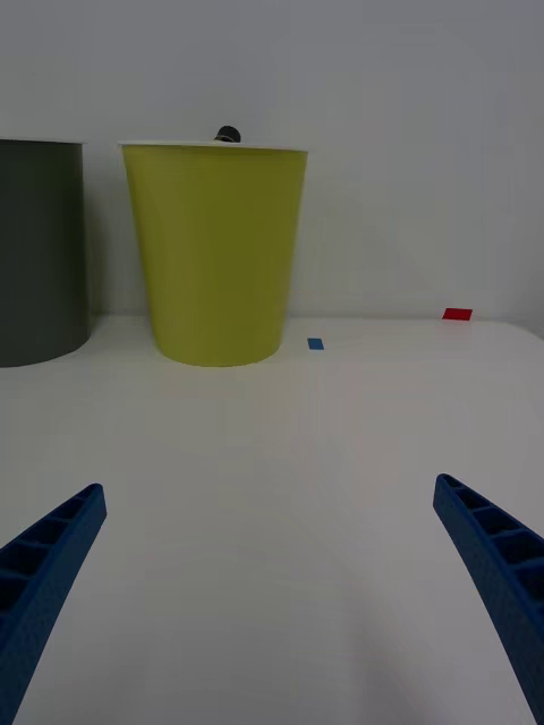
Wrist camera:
Kindly provide the distance between the spot at <324, 346> and the spot at <115, 116>.
(1) 84.2 cm
(2) 38.7 cm
Answer:
2
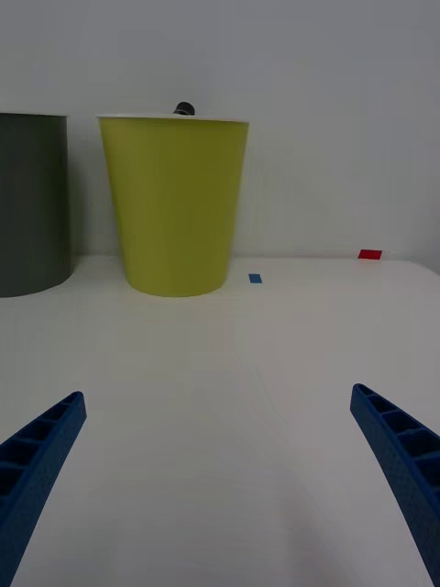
Kindly provide the distance between the spot at <220, 229> and the spot at <346, 316>.
(1) 20.5 cm
(2) 13.2 cm
Answer:
1
